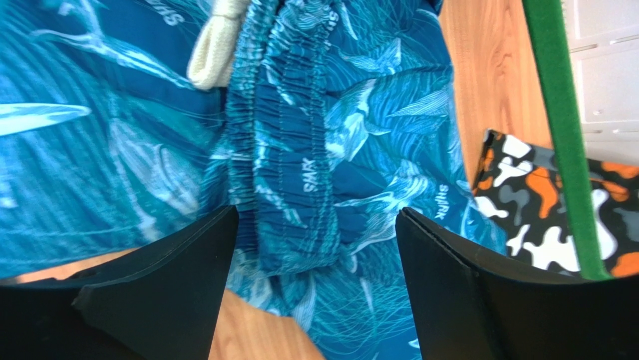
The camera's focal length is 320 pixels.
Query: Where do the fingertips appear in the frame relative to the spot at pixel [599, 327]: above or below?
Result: Above
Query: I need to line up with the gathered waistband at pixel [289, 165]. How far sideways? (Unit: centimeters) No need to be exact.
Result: Left: 1 cm
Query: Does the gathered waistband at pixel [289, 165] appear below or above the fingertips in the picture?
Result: Above
